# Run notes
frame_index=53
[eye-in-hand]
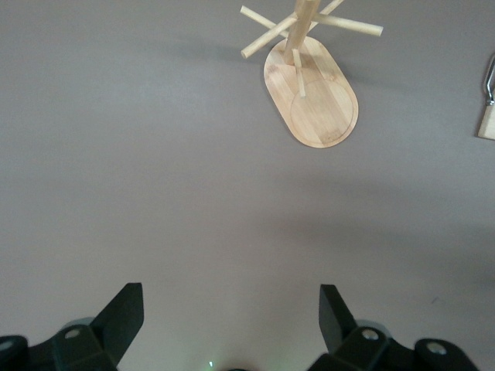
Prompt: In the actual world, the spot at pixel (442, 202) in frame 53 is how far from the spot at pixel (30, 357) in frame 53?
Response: Approximately 27.0 inches

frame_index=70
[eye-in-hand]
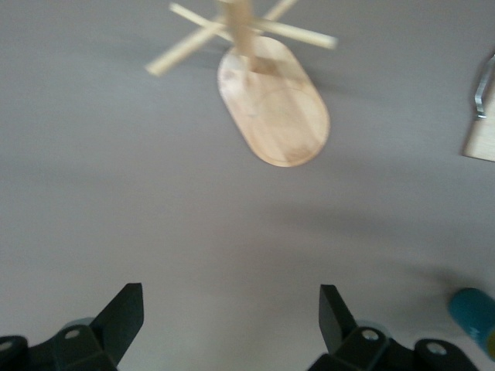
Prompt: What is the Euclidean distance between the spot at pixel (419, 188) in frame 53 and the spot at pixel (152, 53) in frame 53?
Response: Approximately 23.4 inches

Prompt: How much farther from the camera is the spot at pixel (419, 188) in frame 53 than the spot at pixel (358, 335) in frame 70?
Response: 19.5 inches

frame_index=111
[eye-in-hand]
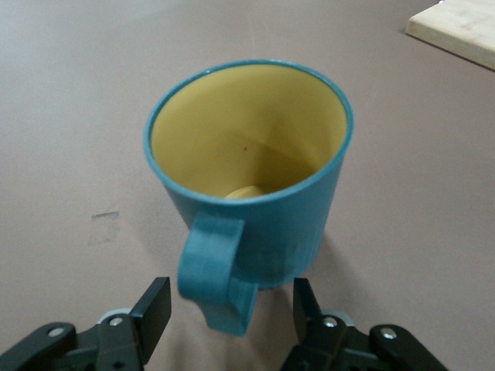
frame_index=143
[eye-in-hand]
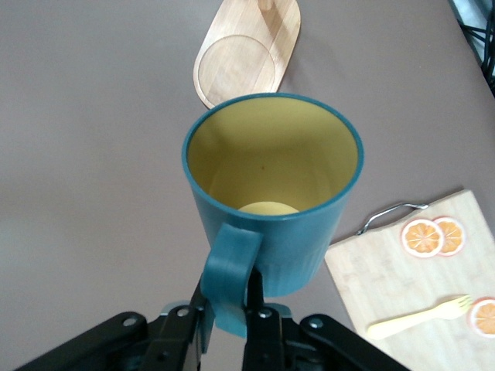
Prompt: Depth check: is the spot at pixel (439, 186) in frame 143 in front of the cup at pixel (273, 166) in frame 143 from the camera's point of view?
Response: No

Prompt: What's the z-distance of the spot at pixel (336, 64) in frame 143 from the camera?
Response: Approximately 18.3 inches

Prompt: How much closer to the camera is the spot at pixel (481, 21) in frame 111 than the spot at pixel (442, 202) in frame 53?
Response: 12.0 inches

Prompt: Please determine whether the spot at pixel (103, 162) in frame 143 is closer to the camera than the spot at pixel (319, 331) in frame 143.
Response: No

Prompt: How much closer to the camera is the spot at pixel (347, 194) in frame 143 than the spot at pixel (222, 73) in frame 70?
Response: 13.9 inches

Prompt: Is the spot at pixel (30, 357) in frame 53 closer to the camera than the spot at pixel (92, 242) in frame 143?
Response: Yes

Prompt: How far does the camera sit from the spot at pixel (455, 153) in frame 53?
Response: Approximately 23.0 inches

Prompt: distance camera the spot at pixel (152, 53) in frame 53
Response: Approximately 22.7 inches

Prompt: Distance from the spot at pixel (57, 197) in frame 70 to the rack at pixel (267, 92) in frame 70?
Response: Approximately 16.8 inches

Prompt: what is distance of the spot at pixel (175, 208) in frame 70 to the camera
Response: Approximately 21.5 inches

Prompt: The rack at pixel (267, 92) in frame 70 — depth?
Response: Approximately 19.1 inches

